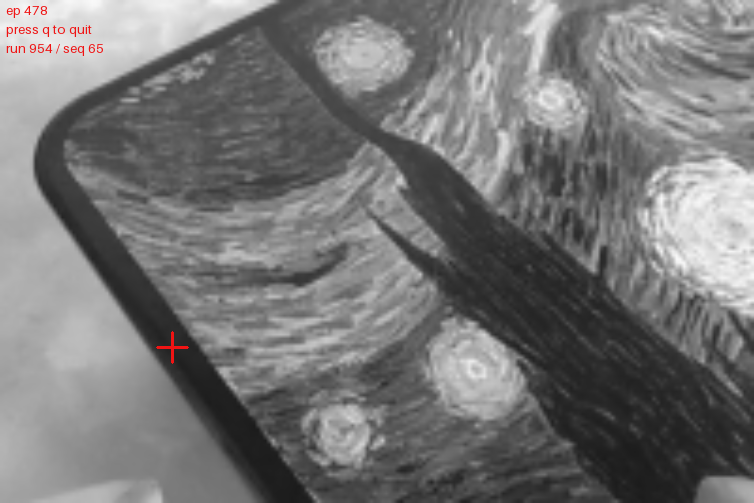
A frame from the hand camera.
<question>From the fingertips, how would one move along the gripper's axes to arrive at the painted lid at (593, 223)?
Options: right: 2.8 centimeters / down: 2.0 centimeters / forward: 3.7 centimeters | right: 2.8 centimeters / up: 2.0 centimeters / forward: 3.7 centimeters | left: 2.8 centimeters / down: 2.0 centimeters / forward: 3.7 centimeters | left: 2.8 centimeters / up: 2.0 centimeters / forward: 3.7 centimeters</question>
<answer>right: 2.8 centimeters / up: 2.0 centimeters / forward: 3.7 centimeters</answer>
